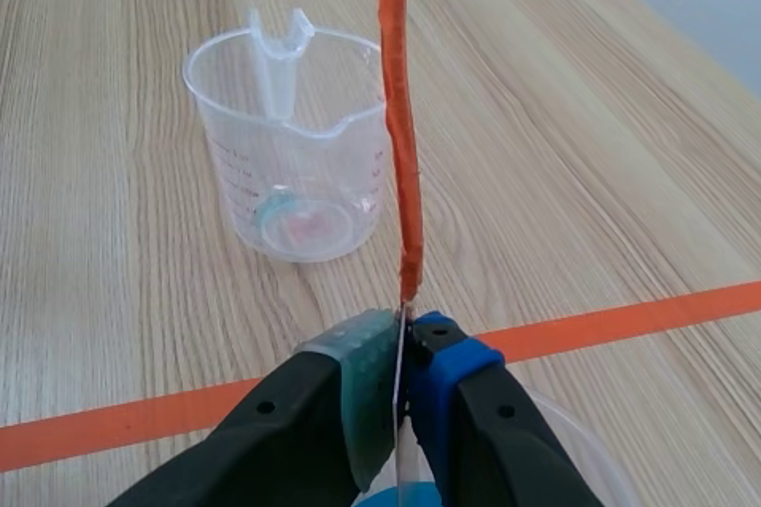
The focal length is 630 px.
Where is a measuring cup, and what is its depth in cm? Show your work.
Position in the image: (289, 105)
Edge pixels: (278, 38), (300, 261)
Size in pixels = √((300 - 278)² + (261 - 38)²) = 224 px
Actual size ≈ 11.5 cm
Depth = focal length · actual size / size in pixels = 630 · 11.5 / 224 = 32.3 cm
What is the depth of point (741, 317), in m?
0.339
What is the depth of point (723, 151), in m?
0.452
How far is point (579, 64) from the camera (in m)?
0.515
